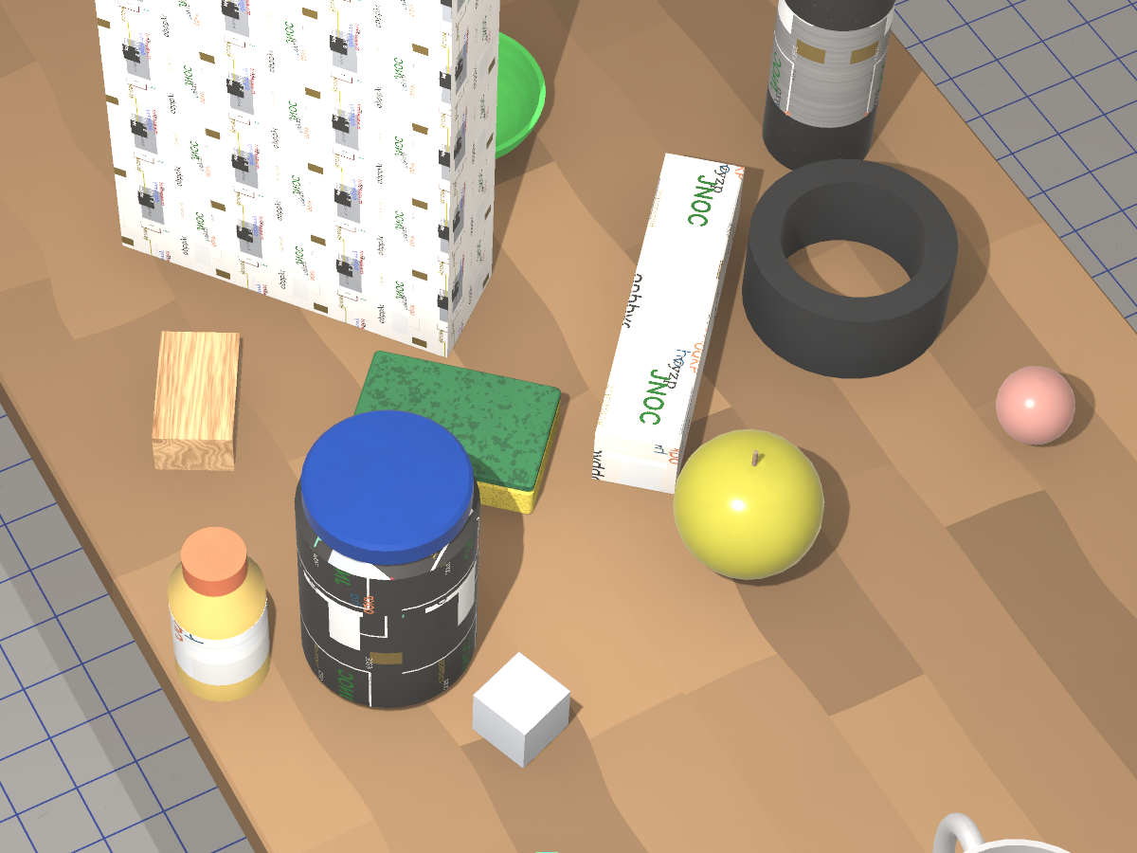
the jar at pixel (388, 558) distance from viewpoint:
150 centimetres.
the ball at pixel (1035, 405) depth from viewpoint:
168 centimetres.
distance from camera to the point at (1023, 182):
289 centimetres.
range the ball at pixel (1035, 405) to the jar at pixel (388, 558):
37 centimetres.
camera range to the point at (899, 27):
299 centimetres.
